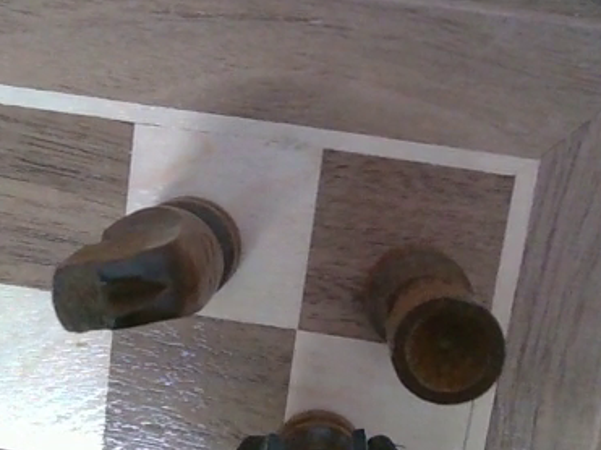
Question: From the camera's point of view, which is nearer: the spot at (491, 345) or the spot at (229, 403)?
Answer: the spot at (491, 345)

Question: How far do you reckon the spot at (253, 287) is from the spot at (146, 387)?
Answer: about 2.6 centimeters

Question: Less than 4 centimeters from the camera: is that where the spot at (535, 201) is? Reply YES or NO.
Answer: NO

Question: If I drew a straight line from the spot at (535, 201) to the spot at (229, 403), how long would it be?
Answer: about 6.0 centimeters

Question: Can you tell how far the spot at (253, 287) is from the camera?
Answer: about 10.4 centimeters

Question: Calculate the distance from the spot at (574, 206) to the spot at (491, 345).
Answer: about 3.9 centimeters

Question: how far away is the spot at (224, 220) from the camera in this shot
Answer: about 10.0 centimeters

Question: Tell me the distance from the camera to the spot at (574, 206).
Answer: about 10.0 centimeters

